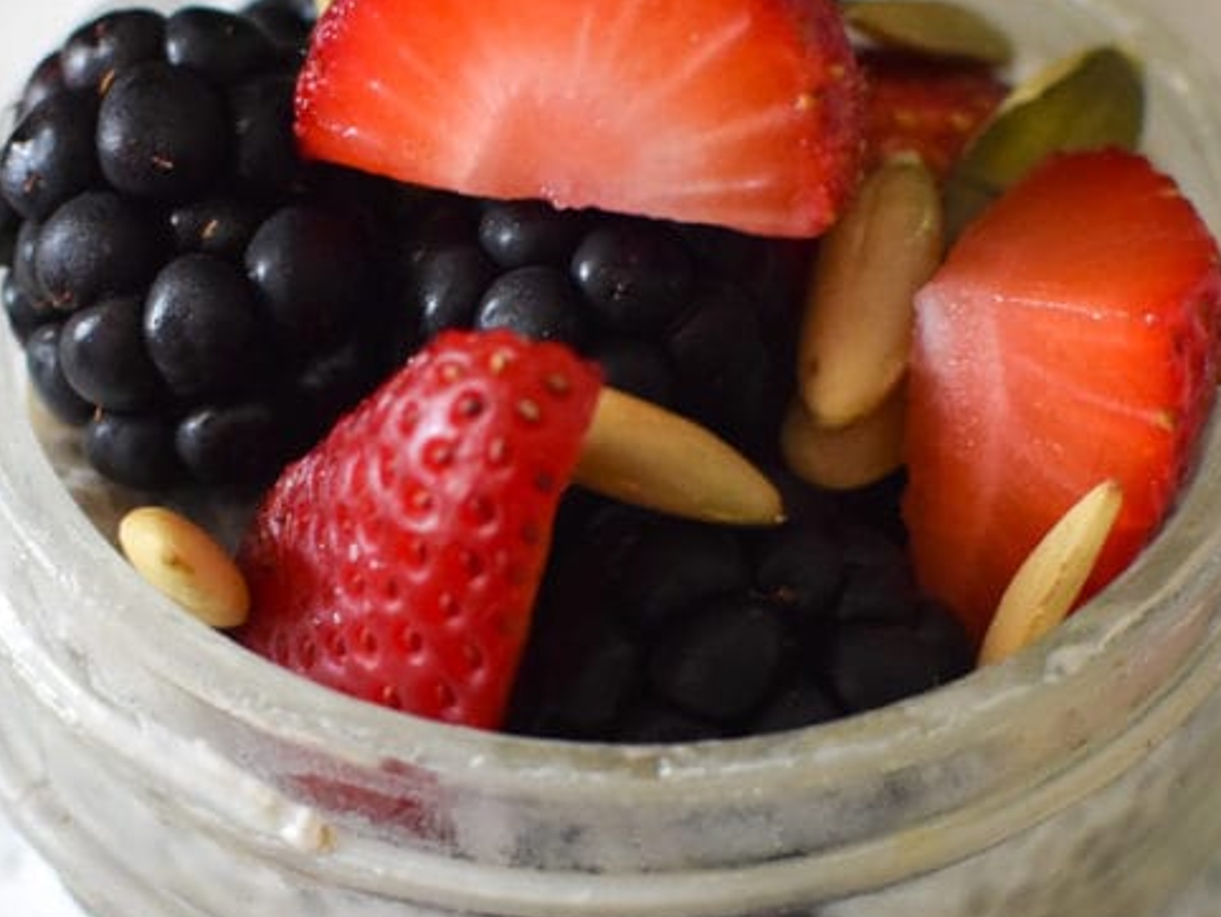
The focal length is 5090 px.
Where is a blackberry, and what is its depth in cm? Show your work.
Position in the image: (181, 244)
Edge pixels: (125, 6), (244, 485)
Size in pixels = sqrt((244 - 125)^2 + (485 - 6)^2) = 494 px
Physical size: about 2.5 cm
Depth = focal length * physical size / size in pixels = 5090 * 2.5 / 494 = 25.8 cm
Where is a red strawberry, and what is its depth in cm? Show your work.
Position in the image: (591, 54)
Edge pixels: (320, 16), (860, 94)
Size in pixels = sqrt((860 - 320)^2 + (94 - 16)^2) = 546 px
Physical size: about 2.7 cm
Depth = focal length * physical size / size in pixels = 5090 * 2.7 / 546 = 25.2 cm
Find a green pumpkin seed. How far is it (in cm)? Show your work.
Position in the image: (1047, 125)
Edge pixels: (943, 198), (1138, 64)
Size in pixels = sqrt((1138 - 943)^2 + (198 - 64)^2) = 237 px
Physical size: about 1.3 cm
Depth = focal length * physical size / size in pixels = 5090 * 1.3 / 237 = 27.9 cm
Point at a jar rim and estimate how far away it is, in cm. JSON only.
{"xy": [915, 730], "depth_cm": 24.7}
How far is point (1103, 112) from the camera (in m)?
0.273
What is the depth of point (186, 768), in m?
0.257
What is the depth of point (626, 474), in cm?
24.9
